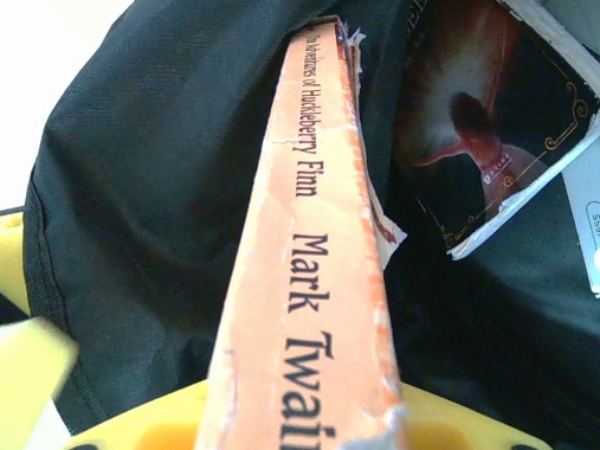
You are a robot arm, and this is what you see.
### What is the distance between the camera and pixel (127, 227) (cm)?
I'd estimate 15.4 cm.

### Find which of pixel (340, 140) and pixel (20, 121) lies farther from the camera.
Pixel (20, 121) lies farther out.

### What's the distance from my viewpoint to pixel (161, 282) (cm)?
16.2 cm.

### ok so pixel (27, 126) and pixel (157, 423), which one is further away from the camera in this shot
Farther: pixel (27, 126)

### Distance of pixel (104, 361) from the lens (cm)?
About 15.5 cm.

